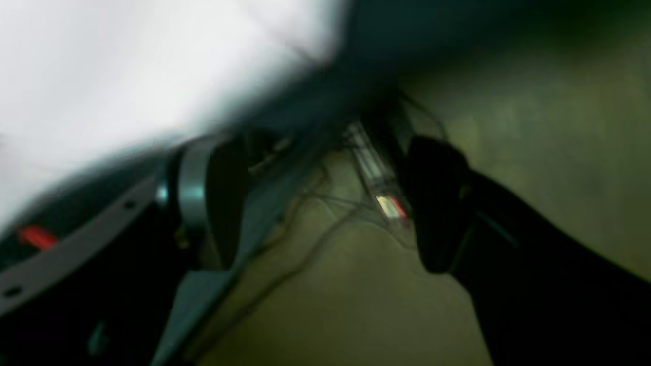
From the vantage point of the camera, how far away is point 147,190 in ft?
0.251

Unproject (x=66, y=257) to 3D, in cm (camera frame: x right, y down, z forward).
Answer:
(-4.7, 1.4, 5.8)

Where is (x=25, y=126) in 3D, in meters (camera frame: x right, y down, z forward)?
(-0.178, -0.034, 0.188)

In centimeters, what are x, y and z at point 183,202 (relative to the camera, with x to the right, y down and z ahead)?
(-3.4, 0.5, 7.6)

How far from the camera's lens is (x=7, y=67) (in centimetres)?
16.6

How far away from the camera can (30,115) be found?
0.181m

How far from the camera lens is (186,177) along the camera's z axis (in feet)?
0.249

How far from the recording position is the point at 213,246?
0.083 m

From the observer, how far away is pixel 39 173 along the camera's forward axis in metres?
0.208

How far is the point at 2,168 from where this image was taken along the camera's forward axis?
0.724 ft

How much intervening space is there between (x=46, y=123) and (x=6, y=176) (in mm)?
87

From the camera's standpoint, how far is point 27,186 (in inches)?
8.69

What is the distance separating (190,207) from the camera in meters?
0.076
